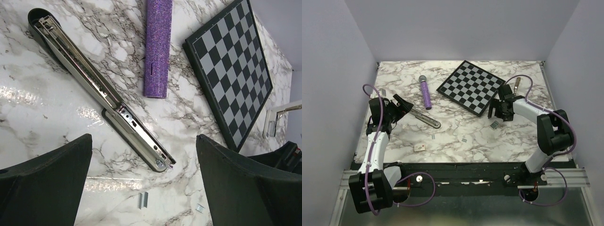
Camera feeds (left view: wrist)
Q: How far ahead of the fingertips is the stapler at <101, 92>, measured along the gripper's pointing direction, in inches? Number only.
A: 3.7
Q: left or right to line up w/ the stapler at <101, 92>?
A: left
